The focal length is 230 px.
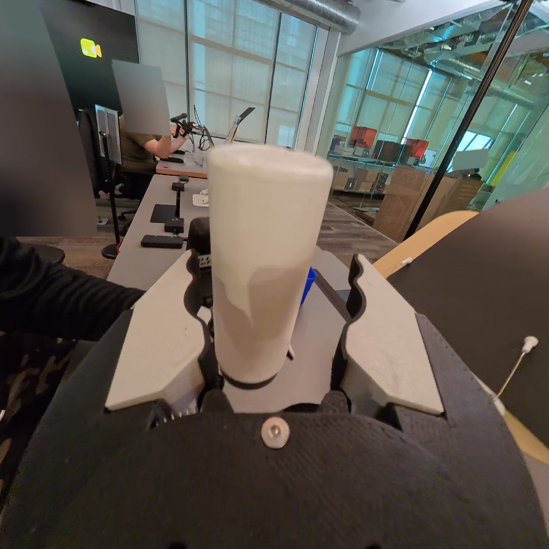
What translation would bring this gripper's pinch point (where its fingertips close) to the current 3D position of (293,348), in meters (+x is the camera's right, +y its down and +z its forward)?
(0.040, 0.175, 0.343)

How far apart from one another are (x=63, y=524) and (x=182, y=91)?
5510 mm

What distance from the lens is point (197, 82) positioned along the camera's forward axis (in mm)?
4137

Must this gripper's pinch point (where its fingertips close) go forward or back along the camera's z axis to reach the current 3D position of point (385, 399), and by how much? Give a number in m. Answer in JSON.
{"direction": "back", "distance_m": 0.092}

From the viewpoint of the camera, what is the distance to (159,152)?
6.200 feet

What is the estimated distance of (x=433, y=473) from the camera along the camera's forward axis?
44mm

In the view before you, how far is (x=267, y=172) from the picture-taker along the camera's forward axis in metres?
0.106

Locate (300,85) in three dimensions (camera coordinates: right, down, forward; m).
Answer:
(0.522, -3.807, 4.643)

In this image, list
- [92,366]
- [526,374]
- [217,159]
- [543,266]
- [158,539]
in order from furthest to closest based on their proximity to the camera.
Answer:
[543,266] → [526,374] → [217,159] → [92,366] → [158,539]

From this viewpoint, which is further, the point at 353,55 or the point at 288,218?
the point at 353,55

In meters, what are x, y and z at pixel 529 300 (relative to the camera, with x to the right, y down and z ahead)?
(0.327, 0.034, 0.296)

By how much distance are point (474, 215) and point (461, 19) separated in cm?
464.8

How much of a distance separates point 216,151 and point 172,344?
3.73 inches

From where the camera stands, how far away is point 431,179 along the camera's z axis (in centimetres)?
287.2

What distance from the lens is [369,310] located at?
0.088 meters

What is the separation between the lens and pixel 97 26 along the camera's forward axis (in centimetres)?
248.7

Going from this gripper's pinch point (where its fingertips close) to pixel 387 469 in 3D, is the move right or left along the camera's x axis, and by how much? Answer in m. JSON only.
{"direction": "right", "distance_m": 0.021}

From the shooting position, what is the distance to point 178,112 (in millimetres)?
4237

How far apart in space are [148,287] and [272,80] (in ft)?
17.831

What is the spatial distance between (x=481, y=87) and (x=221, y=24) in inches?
176.41

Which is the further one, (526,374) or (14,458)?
(14,458)

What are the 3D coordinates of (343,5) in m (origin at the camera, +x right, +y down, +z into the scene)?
(1.076, -4.177, 3.574)

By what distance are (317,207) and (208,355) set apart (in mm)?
92

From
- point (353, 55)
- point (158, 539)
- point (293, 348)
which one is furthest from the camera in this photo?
point (353, 55)

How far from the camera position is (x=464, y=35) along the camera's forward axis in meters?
3.447

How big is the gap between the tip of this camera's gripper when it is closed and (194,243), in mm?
143

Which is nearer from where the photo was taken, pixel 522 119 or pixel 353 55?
pixel 522 119
